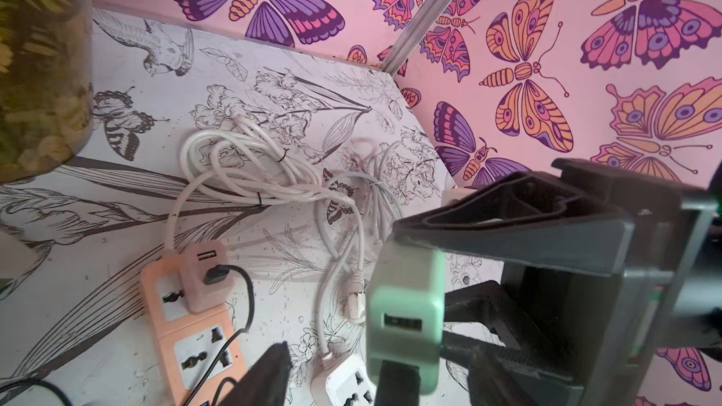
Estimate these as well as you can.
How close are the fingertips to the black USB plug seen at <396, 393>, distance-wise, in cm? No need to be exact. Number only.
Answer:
1
